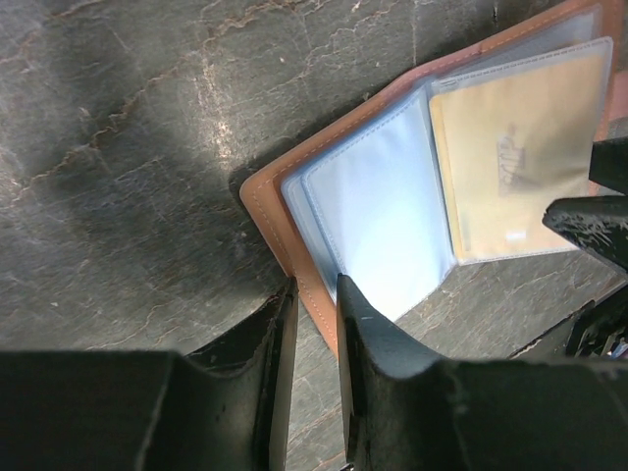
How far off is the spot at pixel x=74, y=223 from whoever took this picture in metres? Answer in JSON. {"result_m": 0.10}
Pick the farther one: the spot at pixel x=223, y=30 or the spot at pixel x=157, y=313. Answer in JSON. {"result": "spot at pixel x=157, y=313"}
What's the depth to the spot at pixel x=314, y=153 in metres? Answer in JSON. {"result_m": 0.13}
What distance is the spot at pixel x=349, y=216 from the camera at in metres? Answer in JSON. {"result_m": 0.14}
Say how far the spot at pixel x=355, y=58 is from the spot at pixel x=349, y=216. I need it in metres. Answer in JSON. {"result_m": 0.05}
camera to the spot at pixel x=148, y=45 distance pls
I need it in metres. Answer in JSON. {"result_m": 0.09}
